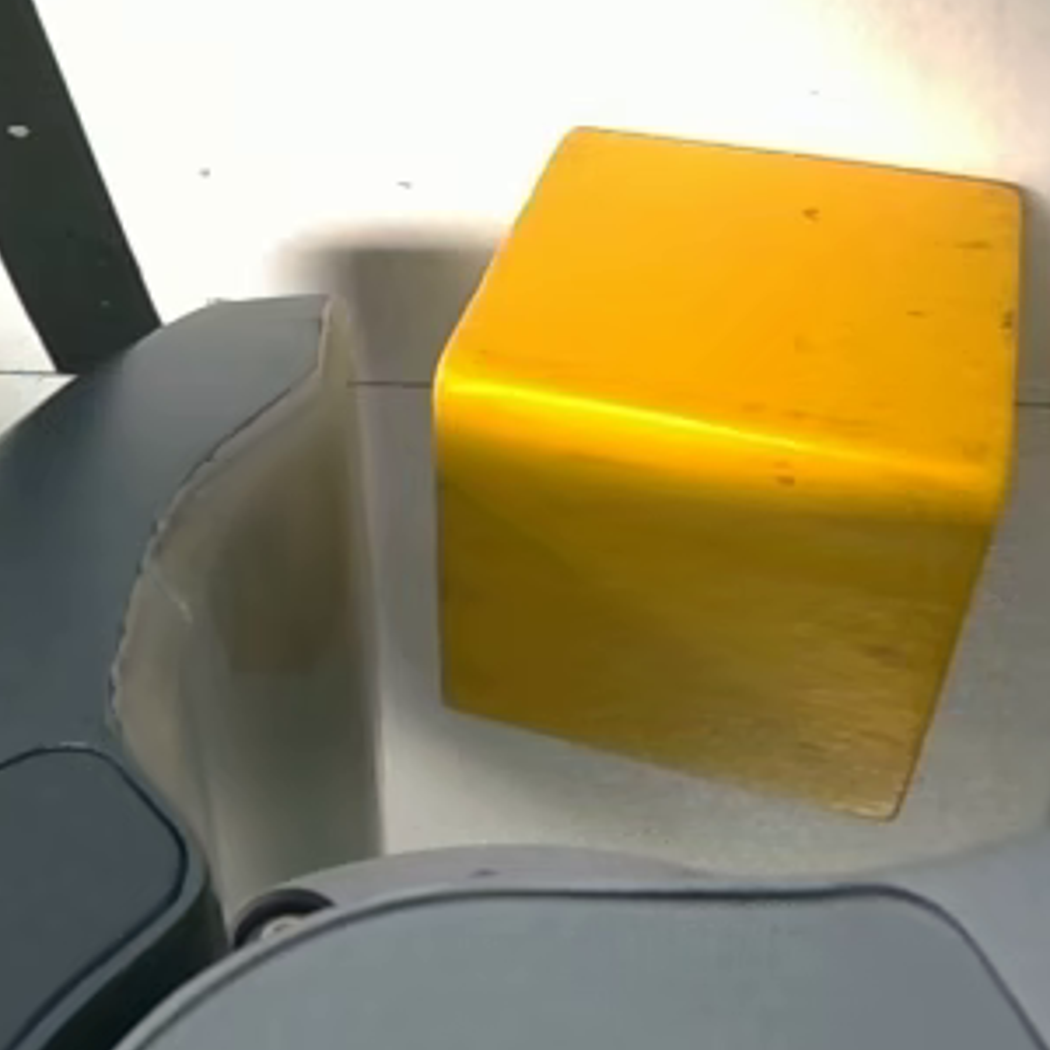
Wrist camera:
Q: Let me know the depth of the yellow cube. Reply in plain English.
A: I'd estimate 3.9 in.
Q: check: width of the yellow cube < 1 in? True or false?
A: false
